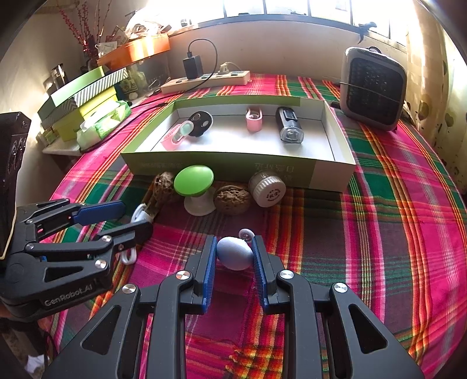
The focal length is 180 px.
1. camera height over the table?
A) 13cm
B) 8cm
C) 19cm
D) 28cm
A) 13cm
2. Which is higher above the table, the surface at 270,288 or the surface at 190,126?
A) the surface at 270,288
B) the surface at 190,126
A) the surface at 270,288
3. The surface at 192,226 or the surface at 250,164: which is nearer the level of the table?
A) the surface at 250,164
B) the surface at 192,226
B) the surface at 192,226
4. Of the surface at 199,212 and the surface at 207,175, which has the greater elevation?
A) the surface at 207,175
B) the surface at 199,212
A) the surface at 207,175
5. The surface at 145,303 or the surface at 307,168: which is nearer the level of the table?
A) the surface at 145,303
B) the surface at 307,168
B) the surface at 307,168
